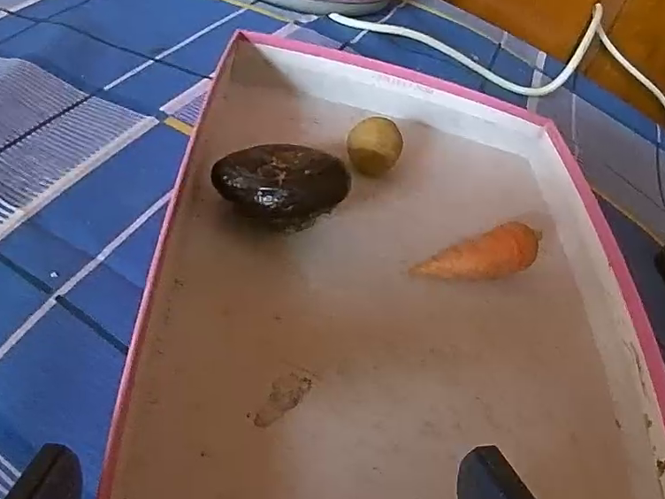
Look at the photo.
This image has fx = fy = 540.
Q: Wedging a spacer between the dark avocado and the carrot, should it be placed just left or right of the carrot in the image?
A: Left
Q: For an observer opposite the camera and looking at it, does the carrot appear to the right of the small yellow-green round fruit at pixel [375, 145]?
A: No
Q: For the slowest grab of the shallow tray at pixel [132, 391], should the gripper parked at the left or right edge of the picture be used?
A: Right
